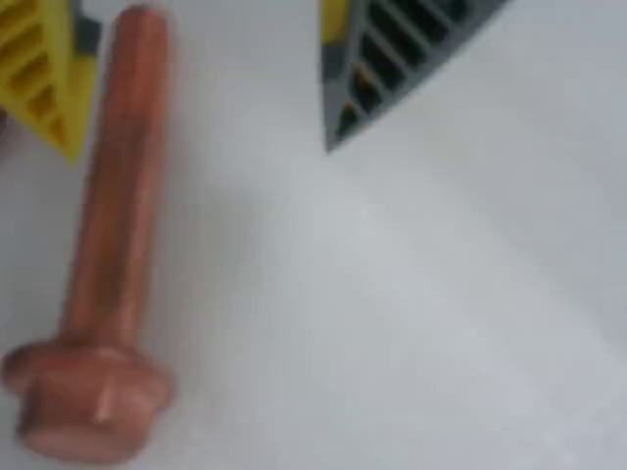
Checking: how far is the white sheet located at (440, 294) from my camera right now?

6.0 inches

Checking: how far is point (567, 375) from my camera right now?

6.6 inches

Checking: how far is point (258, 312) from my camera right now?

6.0 inches

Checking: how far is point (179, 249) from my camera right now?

5.6 inches

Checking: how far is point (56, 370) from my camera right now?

4.3 inches

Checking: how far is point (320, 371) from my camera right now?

6.4 inches

